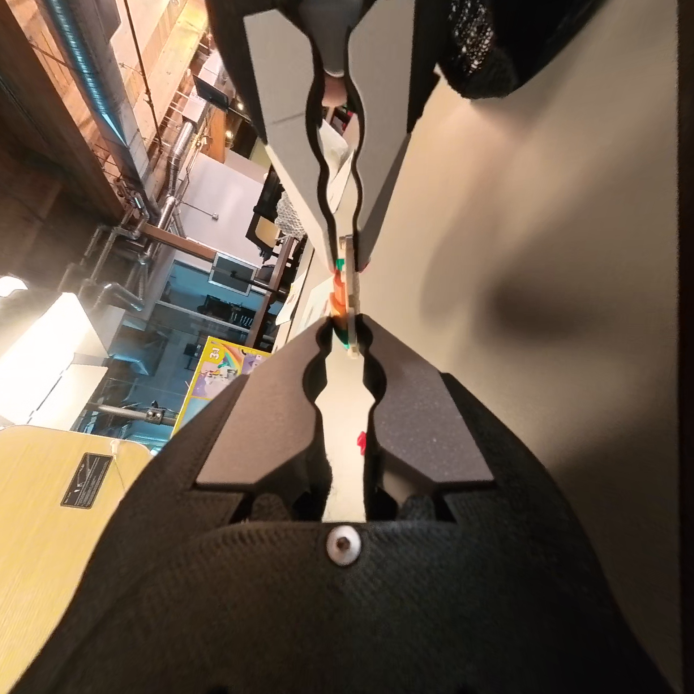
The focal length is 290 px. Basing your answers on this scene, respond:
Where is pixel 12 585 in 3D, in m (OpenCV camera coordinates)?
(-0.415, 0.296, 0.362)

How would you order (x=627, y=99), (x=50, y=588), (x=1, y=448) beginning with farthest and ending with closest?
(x=1, y=448), (x=50, y=588), (x=627, y=99)

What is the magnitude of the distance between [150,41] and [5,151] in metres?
2.81

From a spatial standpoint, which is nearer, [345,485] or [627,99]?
[627,99]

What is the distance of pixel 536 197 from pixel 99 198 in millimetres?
5295

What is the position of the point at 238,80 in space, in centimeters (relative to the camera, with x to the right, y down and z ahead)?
(-4.4, -10.8, 11.8)

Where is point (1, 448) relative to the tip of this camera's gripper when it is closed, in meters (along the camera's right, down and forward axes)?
(-0.490, 0.158, 0.261)

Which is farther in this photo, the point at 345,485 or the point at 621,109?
the point at 345,485

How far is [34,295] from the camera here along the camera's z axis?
501mm

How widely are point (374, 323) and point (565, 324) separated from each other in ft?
0.23

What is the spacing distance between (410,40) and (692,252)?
0.12 m

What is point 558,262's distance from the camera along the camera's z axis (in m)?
0.12

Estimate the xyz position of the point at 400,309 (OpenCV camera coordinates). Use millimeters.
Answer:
(40, -28, 221)

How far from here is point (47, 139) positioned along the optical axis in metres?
2.92

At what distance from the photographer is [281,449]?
71 millimetres

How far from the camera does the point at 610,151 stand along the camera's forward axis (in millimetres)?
112

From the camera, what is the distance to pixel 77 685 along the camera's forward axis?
1.46 inches

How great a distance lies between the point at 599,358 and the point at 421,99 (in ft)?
0.39

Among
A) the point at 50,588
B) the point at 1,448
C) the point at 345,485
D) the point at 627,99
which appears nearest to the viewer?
the point at 627,99

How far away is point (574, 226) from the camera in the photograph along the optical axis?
116mm

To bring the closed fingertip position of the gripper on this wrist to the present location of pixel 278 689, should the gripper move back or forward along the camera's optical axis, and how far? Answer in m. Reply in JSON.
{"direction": "back", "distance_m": 0.115}

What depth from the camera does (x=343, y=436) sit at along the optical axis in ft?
0.79

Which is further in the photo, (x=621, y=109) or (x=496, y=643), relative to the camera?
(x=621, y=109)

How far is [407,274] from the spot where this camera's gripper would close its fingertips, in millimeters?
100

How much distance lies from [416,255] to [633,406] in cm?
16.9

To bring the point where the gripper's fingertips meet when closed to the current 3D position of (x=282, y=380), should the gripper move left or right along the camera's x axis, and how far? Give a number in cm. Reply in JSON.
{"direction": "left", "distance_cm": 2.1}

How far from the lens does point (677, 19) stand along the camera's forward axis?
0.343ft
